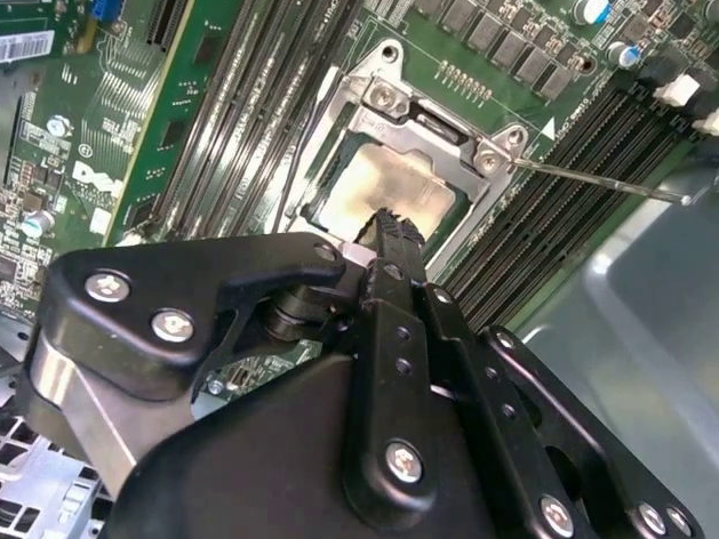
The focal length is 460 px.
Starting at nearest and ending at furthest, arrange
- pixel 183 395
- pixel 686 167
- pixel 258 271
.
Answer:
1. pixel 183 395
2. pixel 258 271
3. pixel 686 167

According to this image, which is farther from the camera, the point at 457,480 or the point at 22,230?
the point at 22,230

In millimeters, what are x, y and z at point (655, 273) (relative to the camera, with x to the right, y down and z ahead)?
(112, 2, 171)

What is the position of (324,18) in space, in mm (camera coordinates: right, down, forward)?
(-12, -82, 148)

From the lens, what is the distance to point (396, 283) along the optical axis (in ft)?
0.387

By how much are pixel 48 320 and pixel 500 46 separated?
0.151 meters

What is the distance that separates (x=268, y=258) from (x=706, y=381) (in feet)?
0.449

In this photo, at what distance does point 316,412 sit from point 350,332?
30 millimetres

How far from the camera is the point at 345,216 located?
17.8 cm

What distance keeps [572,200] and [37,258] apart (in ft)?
0.752

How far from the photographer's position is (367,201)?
0.575 ft

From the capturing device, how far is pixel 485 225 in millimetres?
188

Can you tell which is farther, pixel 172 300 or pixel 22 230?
pixel 22 230

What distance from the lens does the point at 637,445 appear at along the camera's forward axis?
145 millimetres

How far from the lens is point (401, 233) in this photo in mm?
155

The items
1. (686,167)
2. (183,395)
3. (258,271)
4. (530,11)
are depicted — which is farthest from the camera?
(686,167)

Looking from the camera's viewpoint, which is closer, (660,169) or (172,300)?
(172,300)

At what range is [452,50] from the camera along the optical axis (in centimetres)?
15.3

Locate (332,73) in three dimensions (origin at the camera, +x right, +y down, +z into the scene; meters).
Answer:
(-0.010, -0.068, 0.157)

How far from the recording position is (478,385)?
0.087 meters

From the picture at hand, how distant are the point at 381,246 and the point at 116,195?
0.375 ft

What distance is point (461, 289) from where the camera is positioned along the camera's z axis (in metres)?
0.204

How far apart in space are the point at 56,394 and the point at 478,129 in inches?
5.94
